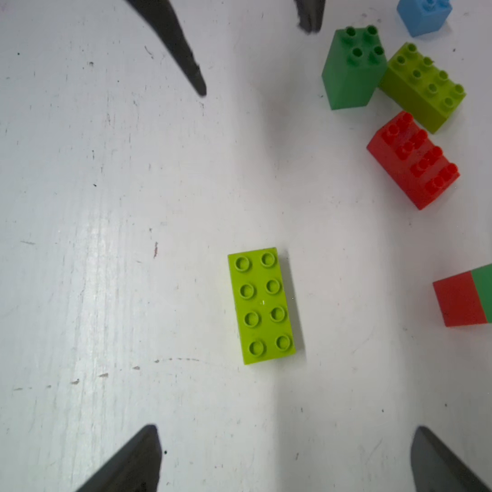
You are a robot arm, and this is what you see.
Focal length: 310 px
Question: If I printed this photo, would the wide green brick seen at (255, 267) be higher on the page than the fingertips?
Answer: yes

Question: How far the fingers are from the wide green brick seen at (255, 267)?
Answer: 112 millimetres

